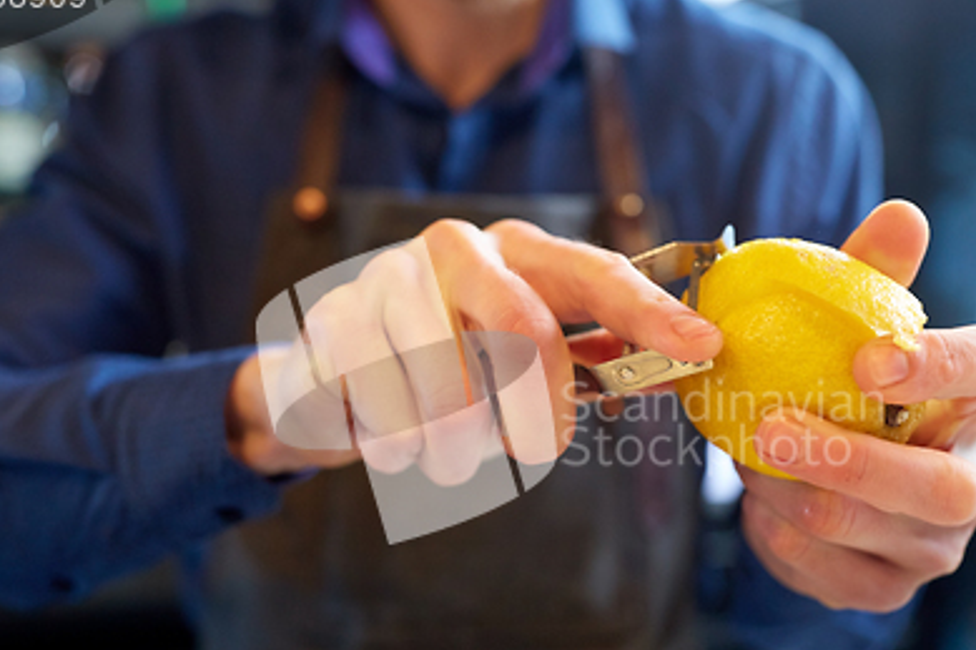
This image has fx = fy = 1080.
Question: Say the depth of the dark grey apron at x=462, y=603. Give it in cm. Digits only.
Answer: 60.3

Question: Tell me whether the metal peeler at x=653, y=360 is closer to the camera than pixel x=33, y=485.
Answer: yes

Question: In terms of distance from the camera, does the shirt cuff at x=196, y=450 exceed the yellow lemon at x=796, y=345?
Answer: yes

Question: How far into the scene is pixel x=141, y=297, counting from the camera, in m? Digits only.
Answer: 0.625

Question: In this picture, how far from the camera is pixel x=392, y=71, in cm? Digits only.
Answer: 60.9

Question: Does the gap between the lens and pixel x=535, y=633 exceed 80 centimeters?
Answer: no

